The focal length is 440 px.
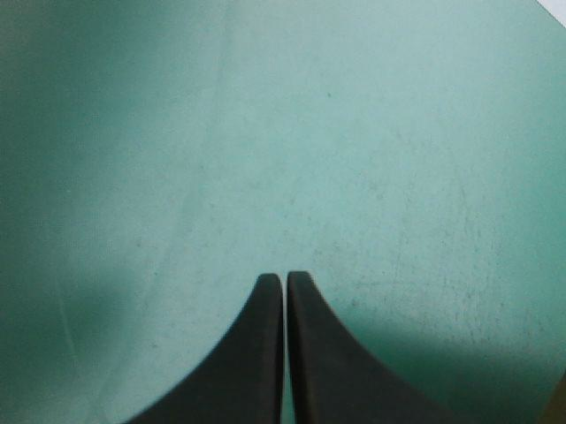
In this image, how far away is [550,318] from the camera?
1.318ft

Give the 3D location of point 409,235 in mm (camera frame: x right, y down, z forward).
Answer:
(99, 34, 332)

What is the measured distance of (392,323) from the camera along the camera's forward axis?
30.6cm

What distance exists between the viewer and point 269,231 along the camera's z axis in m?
0.269

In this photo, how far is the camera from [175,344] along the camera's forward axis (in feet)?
0.747

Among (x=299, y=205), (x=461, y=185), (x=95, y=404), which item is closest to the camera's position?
(x=95, y=404)

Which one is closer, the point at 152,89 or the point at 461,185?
the point at 152,89

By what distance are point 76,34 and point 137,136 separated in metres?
0.060

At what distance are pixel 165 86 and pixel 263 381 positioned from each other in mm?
213

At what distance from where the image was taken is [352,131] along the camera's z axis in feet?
1.055

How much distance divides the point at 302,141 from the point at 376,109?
7.9cm

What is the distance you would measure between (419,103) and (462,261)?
13.4 cm

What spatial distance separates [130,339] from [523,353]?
32.7 centimetres

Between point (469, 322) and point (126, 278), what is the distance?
26.5 centimetres

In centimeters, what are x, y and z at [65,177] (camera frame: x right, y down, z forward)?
(-10.5, -0.7, 21.6)

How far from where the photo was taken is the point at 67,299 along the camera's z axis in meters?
0.206

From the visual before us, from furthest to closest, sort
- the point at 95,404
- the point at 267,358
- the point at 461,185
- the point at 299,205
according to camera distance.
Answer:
the point at 461,185, the point at 299,205, the point at 95,404, the point at 267,358

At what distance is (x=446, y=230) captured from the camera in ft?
1.162

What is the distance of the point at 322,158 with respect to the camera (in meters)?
0.302

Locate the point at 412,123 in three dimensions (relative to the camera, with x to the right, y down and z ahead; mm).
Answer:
(109, -55, 358)

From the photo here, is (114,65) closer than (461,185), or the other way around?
(114,65)

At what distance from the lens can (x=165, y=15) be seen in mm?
261

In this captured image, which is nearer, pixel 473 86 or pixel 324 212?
pixel 324 212
